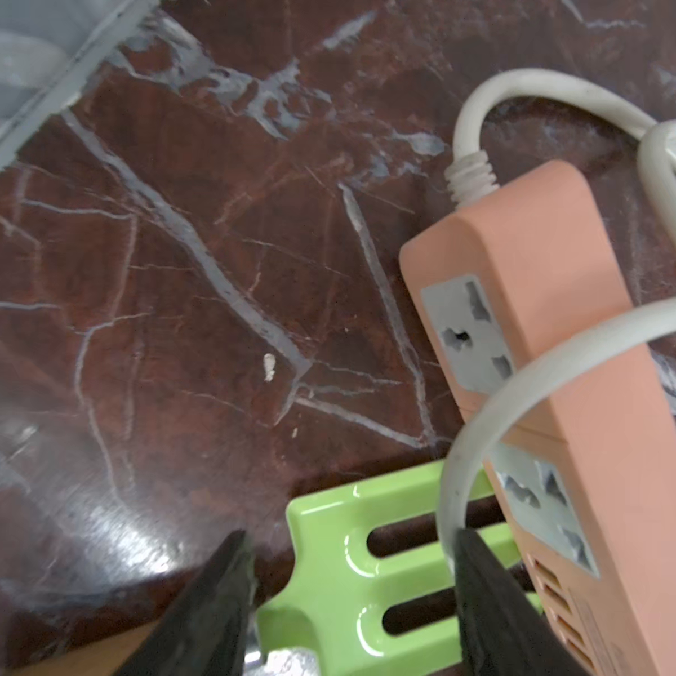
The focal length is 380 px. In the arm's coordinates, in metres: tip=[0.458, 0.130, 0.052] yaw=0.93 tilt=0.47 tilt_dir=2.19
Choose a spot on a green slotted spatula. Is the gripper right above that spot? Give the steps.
Green slotted spatula: at (318, 561)
Where the gripper would land: (336, 491)
Error right in the picture ≈ -0.007 m
Error up in the picture ≈ -0.023 m
Picture right, in the arm's axes = (cos(yaw), sin(yaw)) = (cos(0.93), sin(0.93)) = (0.598, 0.802)
Picture up, in the arm's axes = (-sin(yaw), cos(yaw)) = (-0.802, 0.598)
Move = error right · picture right + error up · picture up = -0.007 · (0.598, 0.802) + (-0.023) · (-0.802, 0.598) = (0.014, -0.019) m
New position = tip + move = (0.458, 0.130) + (0.014, -0.019) = (0.472, 0.111) m
Length of the move = √(0.014² + (-0.019)²) = 0.024 m
Lined up (within 0.02 m)? 0.024 ≥ 0.02, so no
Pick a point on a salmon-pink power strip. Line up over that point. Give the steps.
Salmon-pink power strip: at (634, 451)
Where the gripper would land: (336, 491)
Error right in the picture ≈ 0.068 m
Error up in the picture ≈ 0.024 m
Picture right, in the arm's axes = (cos(yaw), sin(yaw)) = (cos(0.93), sin(0.93)) = (0.598, 0.802)
Picture up, in the arm's axes = (-sin(yaw), cos(yaw)) = (-0.802, 0.598)
Move = error right · picture right + error up · picture up = 0.068 · (0.598, 0.802) + 0.024 · (-0.802, 0.598) = (0.021, 0.069) m
New position = tip + move = (0.458, 0.130) + (0.021, 0.069) = (0.479, 0.199) m
Length of the move = √(0.021² + 0.069²) = 0.072 m
Lined up before moving (within 0.02 m)? 0.072 ≥ 0.02, so no
